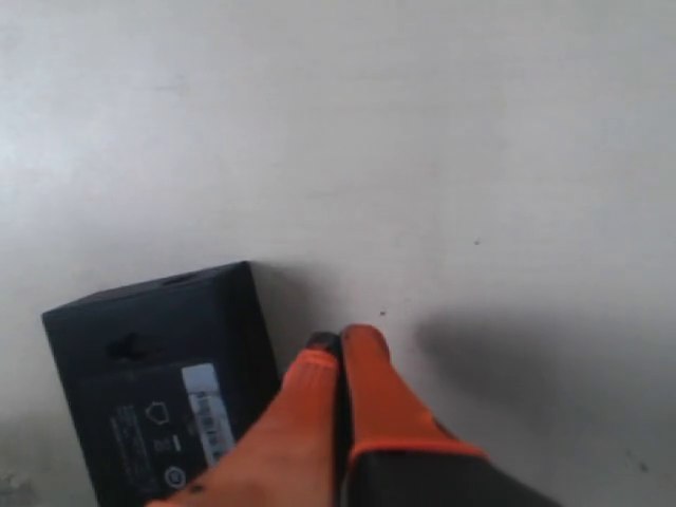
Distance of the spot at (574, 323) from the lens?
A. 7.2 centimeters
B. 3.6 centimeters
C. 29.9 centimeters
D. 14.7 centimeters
D

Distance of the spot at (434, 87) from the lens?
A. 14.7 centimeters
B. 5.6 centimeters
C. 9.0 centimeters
A

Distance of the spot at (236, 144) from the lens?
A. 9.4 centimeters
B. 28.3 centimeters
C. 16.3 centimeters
C

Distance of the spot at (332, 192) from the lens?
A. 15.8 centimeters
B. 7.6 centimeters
A

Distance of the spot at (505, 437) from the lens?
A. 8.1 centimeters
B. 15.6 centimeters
B

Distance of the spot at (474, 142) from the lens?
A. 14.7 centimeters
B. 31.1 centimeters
A

